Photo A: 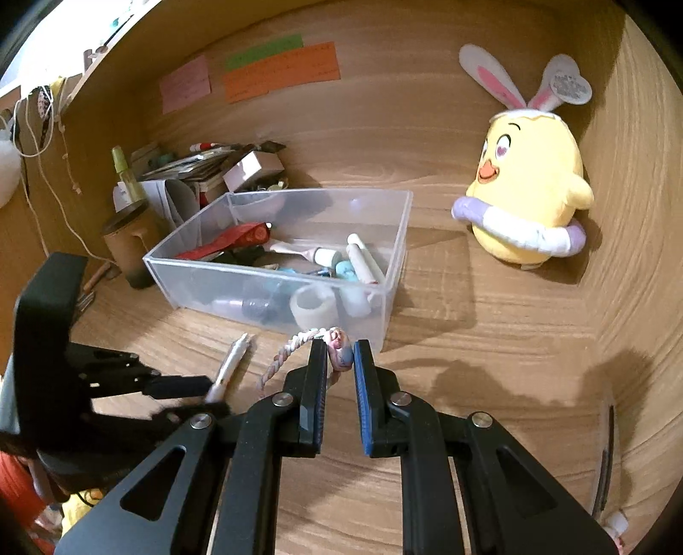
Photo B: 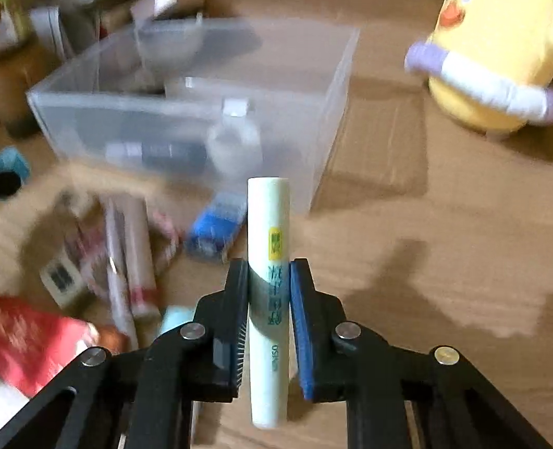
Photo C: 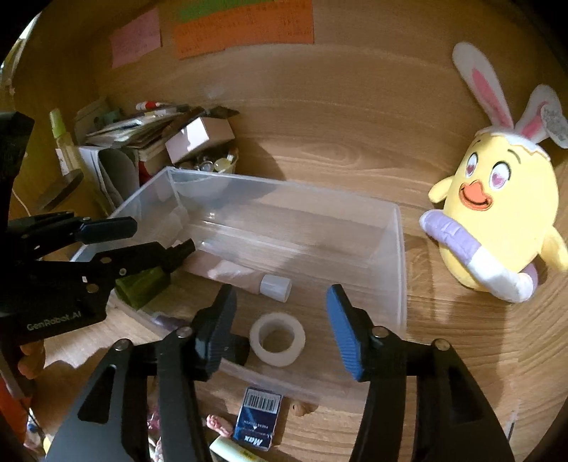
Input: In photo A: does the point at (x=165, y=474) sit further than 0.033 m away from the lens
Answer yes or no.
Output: Yes.
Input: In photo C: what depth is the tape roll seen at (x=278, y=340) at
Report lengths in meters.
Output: Around 0.17 m.
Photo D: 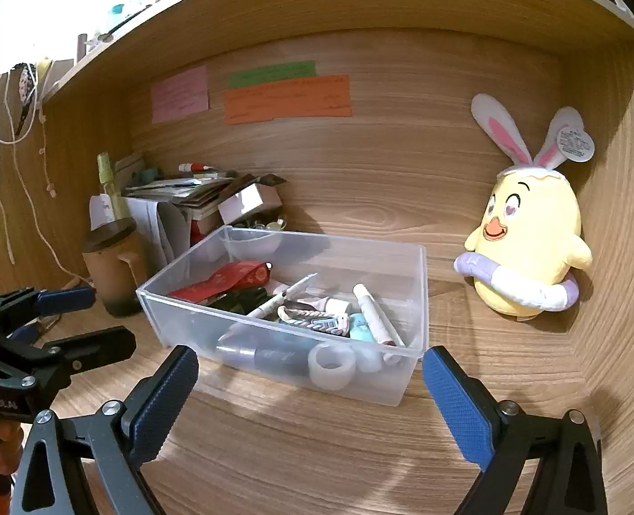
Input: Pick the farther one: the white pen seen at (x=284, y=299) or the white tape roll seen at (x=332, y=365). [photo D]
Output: The farther one is the white pen.
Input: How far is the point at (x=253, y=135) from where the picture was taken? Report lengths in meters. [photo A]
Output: Maybe 0.39 m.
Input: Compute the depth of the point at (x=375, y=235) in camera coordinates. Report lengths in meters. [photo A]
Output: Looks like 0.31 m.
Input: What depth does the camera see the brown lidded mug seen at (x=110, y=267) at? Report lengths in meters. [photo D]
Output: It's 0.27 m away.
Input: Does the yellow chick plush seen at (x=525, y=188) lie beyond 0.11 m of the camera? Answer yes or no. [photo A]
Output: Yes.
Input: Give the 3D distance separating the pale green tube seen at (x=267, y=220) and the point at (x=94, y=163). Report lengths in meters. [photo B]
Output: Somewhere around 0.23 m.
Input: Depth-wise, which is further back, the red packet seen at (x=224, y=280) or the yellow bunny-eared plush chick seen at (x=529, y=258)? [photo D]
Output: My answer is the red packet.
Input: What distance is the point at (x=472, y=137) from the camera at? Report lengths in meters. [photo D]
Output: The camera is 0.31 m from the point at (x=472, y=137).
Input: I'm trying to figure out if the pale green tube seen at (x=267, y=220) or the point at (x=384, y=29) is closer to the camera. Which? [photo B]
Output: The pale green tube seen at (x=267, y=220) is closest.
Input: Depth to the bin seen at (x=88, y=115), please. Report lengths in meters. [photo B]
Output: Somewhere near 0.20 m.
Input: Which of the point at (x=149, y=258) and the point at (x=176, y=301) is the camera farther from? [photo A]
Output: The point at (x=176, y=301) is the farther one.
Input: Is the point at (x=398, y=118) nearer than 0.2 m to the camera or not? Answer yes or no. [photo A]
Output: No.
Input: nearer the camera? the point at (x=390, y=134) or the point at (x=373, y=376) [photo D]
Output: The point at (x=373, y=376), I think.
